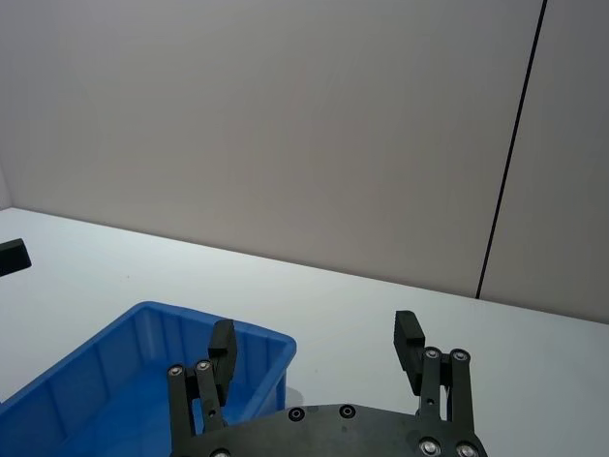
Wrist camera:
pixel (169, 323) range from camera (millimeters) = 387
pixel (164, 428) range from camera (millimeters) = 336
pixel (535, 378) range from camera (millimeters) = 403
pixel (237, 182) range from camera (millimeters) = 627
